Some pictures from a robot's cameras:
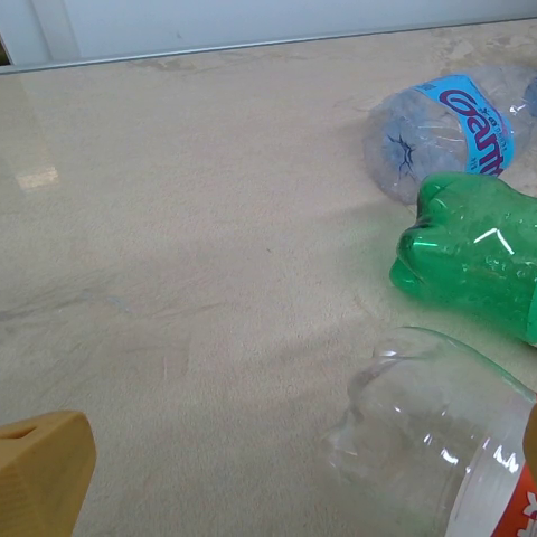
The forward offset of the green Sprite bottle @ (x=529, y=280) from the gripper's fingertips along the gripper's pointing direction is 7.6 cm.
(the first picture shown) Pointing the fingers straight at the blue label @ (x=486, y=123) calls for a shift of 9.9 cm to the right and 3.8 cm up.
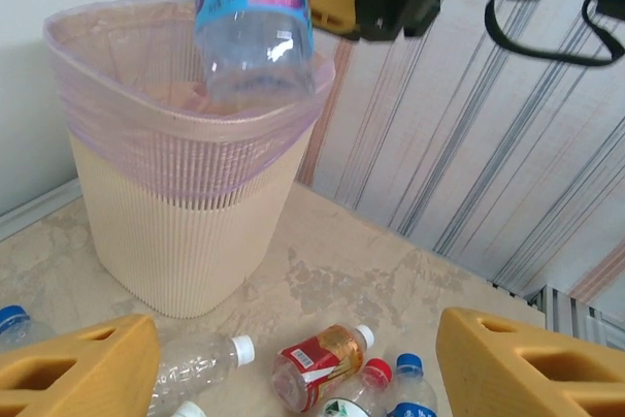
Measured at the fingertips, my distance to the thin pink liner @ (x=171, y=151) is 25.3 cm.
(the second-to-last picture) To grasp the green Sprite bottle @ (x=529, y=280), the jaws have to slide right.
